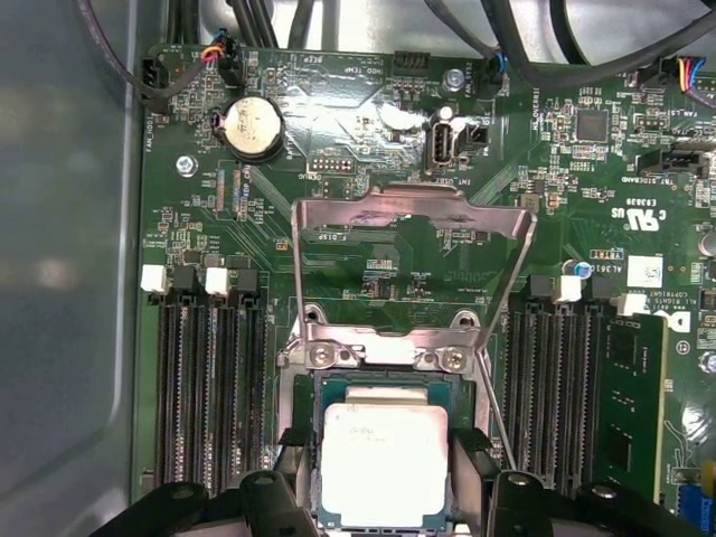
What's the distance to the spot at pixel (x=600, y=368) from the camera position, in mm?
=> 157 mm
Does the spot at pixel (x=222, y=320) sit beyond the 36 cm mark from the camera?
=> no
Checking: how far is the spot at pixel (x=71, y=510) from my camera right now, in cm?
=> 13.0 cm
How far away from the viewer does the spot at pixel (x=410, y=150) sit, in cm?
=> 16.1 cm
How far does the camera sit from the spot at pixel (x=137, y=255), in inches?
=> 6.2 in
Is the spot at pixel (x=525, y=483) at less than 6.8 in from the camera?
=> yes
